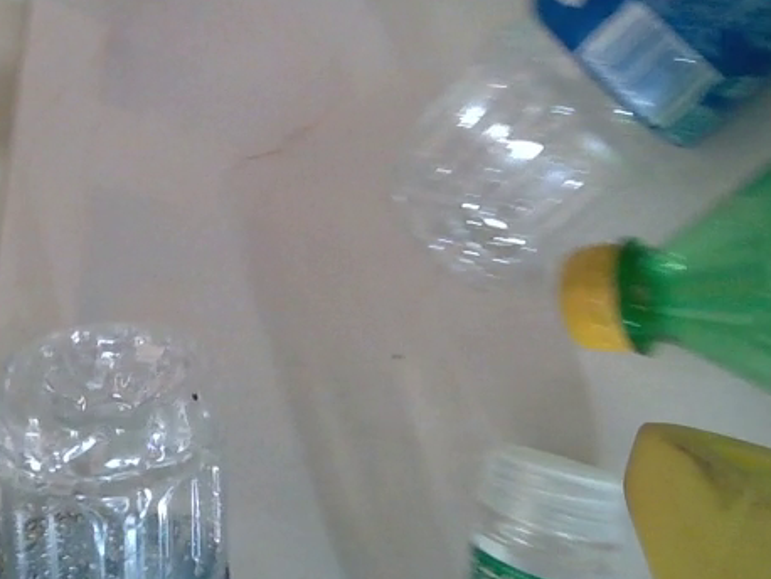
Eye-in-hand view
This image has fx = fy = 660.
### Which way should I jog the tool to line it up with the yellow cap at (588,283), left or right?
right

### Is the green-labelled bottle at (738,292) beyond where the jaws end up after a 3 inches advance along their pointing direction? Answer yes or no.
no

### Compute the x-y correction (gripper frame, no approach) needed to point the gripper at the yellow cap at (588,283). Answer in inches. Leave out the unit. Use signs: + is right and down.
3.0, 0.9

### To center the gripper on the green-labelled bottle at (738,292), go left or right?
right

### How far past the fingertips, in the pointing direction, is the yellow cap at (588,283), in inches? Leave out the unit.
3.3

